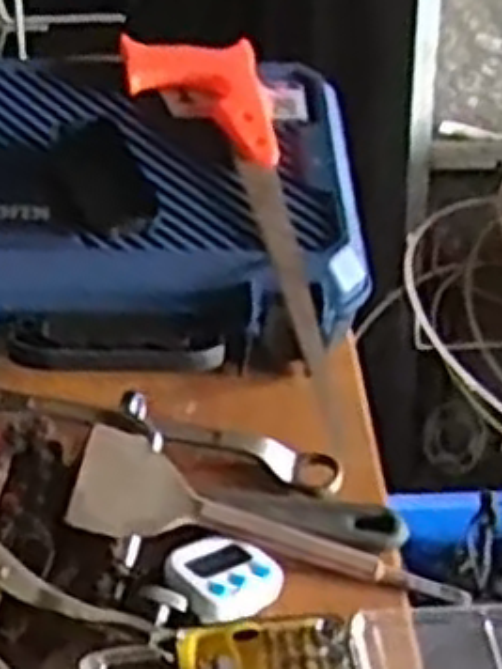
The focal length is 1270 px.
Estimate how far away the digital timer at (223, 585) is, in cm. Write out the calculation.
Edge pixels: (164, 578), (284, 578)
Physical size ≈ 7.7 cm
Size in the image = 284 - 164 = 120 px
Depth = focal length · physical size / size in the image = 1270 · 7.7 / 120 = 81.5 cm
